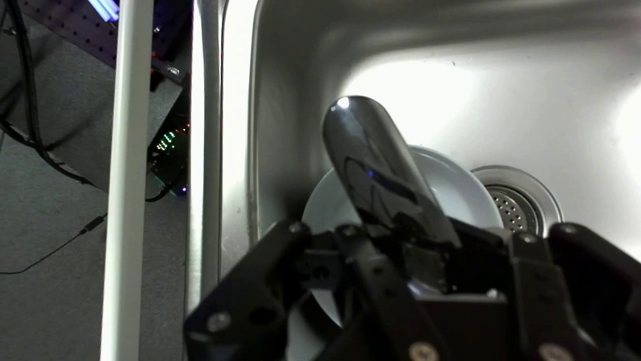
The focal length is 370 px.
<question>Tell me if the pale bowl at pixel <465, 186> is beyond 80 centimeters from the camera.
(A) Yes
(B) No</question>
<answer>B</answer>
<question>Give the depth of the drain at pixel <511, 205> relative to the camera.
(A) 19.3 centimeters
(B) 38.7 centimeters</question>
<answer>B</answer>
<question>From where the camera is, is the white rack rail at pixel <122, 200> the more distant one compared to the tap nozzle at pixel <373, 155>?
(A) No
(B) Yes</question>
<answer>B</answer>
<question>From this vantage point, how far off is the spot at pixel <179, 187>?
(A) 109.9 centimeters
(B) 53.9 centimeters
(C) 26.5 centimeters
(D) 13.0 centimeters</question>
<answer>A</answer>
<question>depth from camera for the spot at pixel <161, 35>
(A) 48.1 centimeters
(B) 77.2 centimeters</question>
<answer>A</answer>
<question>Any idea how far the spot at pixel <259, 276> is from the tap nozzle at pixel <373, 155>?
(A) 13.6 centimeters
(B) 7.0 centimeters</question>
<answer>B</answer>
